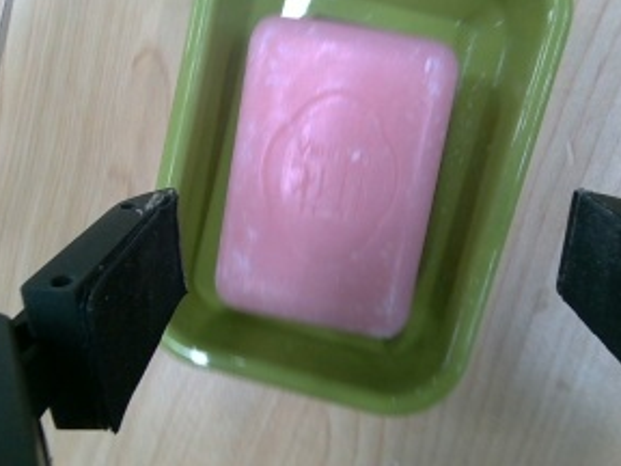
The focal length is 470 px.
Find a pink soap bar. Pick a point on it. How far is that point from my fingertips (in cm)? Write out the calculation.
Where the fingertips would meet: at (363, 238), depth ≈ 11.4 cm
Pink soap bar: at (348, 100), depth ≈ 10.9 cm
Ahead = object depth − fingertip depth = 10.9 − 11.4 = -0.5 cm
Right of the fingertips ≈ -0.4 cm
Down from the fingertips ≈ -3.2 cm
Distance = √(ahead² + right² + down²) = √((-0.5)² + (-0.4)² + (-3.2)²) = 3.3 cm
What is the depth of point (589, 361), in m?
0.16
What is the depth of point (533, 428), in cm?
16.0
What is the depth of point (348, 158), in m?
0.11
